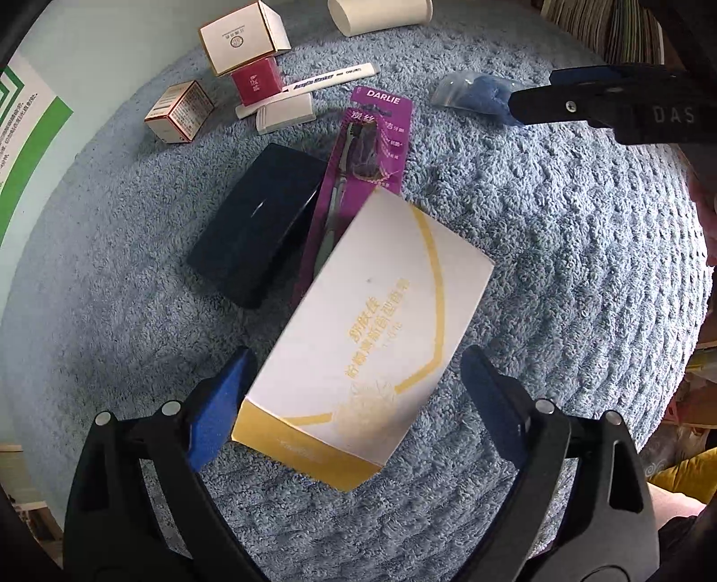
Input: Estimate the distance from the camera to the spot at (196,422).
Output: 6.3 cm
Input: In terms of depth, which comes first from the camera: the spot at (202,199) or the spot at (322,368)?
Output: the spot at (322,368)
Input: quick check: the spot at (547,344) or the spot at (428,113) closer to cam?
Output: the spot at (547,344)
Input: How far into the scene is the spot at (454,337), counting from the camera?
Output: 10.0 cm
